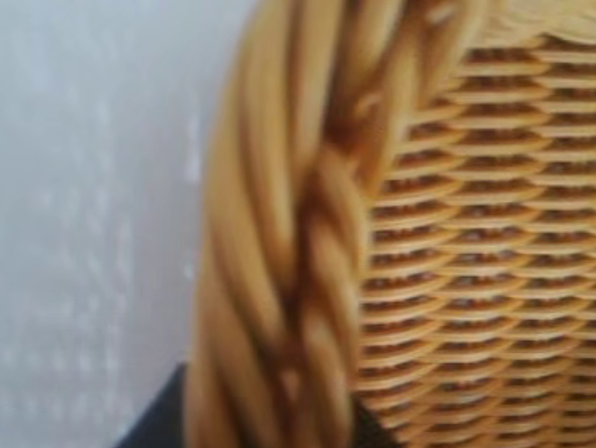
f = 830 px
In camera coordinates, the point at column 463, row 182 has a depth of 7.2 inches.
Going straight from the point at column 90, row 18 to the point at column 412, row 415 covers 4.6 inches.
The point at column 412, row 415 and the point at column 10, row 12 differ in depth, and the closer of them is the point at column 10, row 12.
Looking through the camera, the point at column 182, row 151 is about 6.2 inches away.
The range from the camera to the point at column 548, row 50 is 7.1 inches.
Straight-line distance, the point at column 10, row 12 to the point at column 182, row 151: 1.5 inches.
